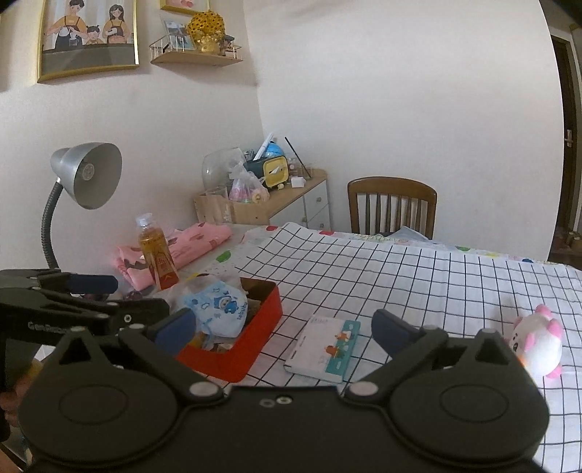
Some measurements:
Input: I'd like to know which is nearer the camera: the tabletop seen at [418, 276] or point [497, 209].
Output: tabletop seen at [418, 276]
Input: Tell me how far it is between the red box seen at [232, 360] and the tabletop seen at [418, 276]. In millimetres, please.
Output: 412
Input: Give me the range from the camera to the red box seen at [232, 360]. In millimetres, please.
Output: 348
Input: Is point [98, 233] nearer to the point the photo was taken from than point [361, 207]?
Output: yes
